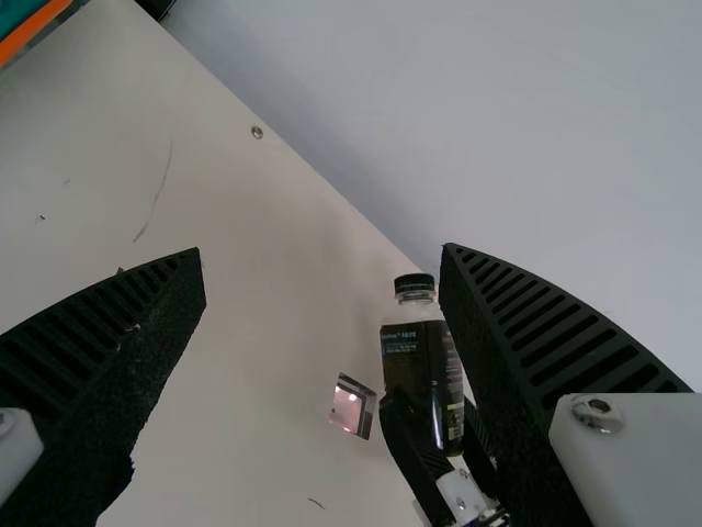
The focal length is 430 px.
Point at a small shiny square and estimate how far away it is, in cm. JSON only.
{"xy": [353, 407], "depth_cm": 45.4}
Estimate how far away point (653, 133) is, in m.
0.45
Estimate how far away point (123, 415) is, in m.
0.09
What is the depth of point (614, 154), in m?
0.47
